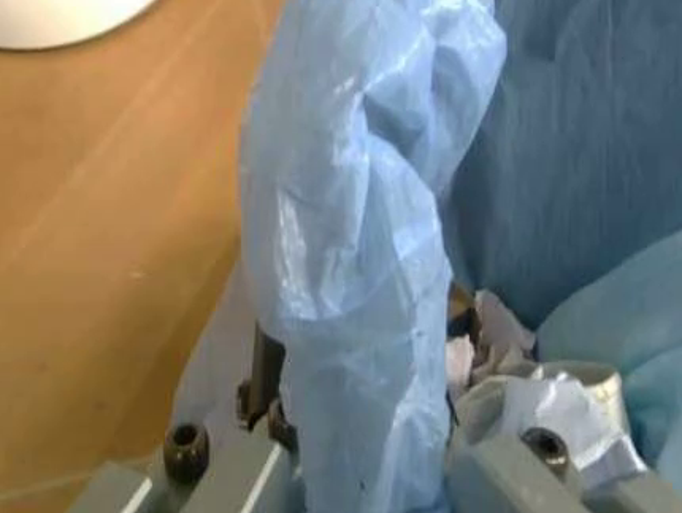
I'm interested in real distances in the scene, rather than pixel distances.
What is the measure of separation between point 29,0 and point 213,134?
7.41 inches

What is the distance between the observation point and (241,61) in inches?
21.08

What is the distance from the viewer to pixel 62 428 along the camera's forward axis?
0.366 meters

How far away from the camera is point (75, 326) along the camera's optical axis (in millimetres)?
396

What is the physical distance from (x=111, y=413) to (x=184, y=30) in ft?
1.027

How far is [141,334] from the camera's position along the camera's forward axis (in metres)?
0.404

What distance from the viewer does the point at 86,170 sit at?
0.451 m

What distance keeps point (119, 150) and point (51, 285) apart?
0.116 metres

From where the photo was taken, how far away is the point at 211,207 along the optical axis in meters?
0.462

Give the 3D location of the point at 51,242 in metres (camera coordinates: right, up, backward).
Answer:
(-0.249, 0.010, -0.418)

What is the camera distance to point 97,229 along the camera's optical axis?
43.1 centimetres

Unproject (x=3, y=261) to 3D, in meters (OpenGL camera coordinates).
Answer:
(-0.284, -0.003, -0.404)

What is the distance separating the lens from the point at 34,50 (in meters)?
0.486

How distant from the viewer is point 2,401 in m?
0.364

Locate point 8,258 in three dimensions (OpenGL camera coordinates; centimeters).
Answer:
(-28.1, -0.1, -40.6)

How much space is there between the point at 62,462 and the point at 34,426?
0.032 metres
